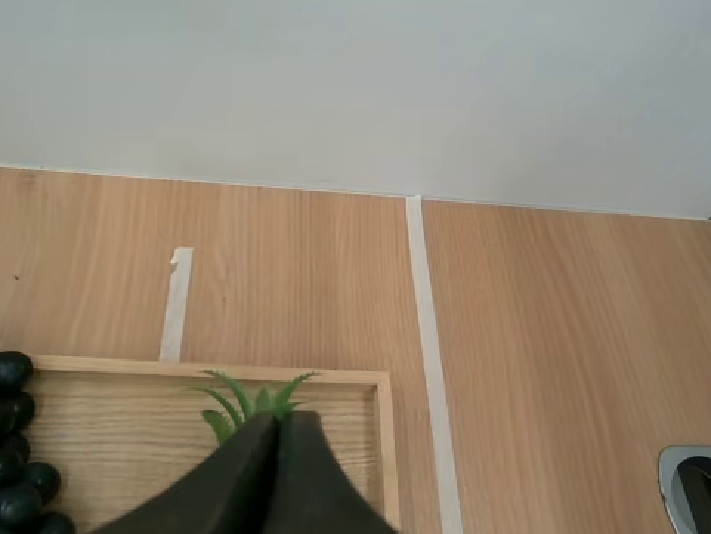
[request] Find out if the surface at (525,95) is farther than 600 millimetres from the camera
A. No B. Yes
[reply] A
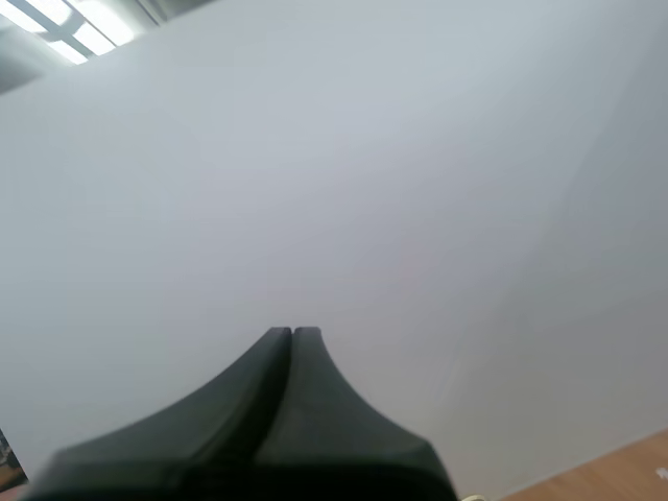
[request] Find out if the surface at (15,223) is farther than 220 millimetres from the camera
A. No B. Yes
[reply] B
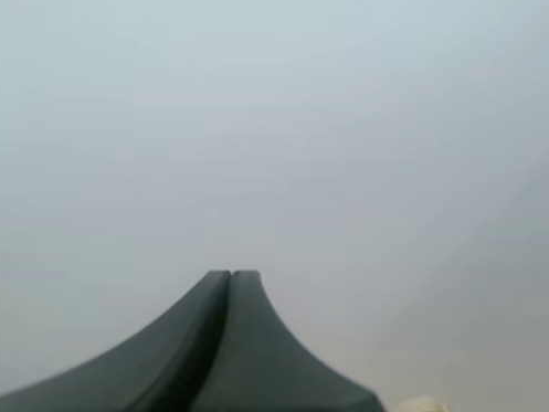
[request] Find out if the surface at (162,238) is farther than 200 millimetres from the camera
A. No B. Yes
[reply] B
